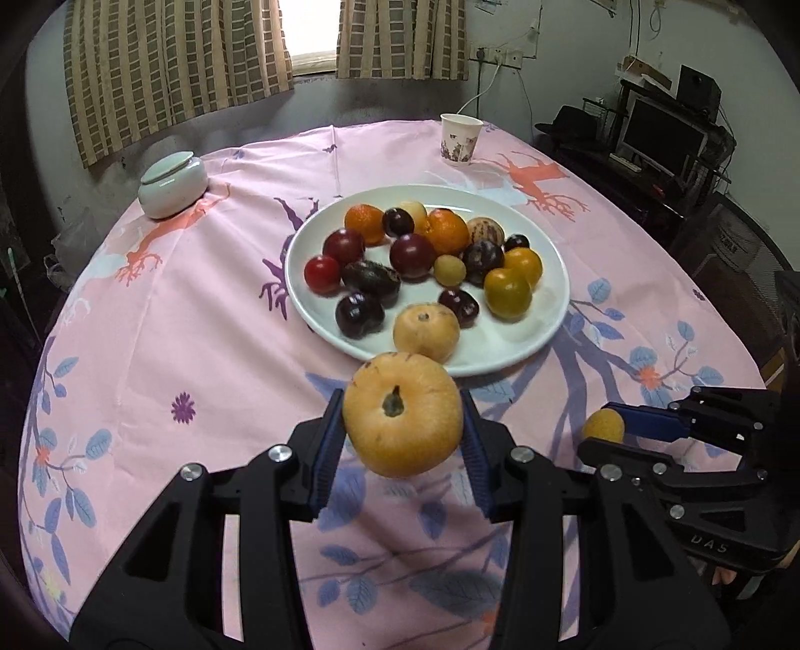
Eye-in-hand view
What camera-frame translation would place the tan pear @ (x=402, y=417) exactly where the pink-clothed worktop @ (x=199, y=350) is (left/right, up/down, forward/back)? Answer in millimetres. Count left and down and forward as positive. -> (175, -3, 131)
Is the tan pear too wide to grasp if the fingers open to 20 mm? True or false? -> true
